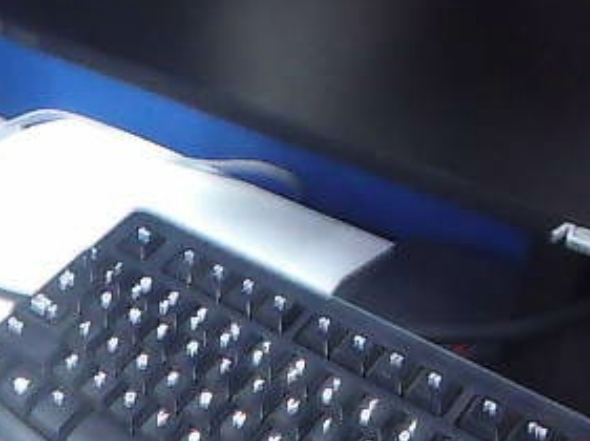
What's the additional depth of point (303, 217) compared with point (139, 435)?
7.0 inches
Determine the distance from point (150, 236) to point (223, 51).
5.8 inches
When you look at this photo, can you tell me which of the two, point (59, 192) or point (150, 236), is positioned farther away from the camera that took it?
point (59, 192)
What depth does the camera see point (223, 51) at?
15.3 inches
Work out how far point (202, 26) is from the camera's viewpoint.
15.3 inches
So is point (101, 313) further from the camera than 30 inches, would you say? True or false?
false
Please estimate how far point (139, 435) lies from point (303, 217).
8.5 inches
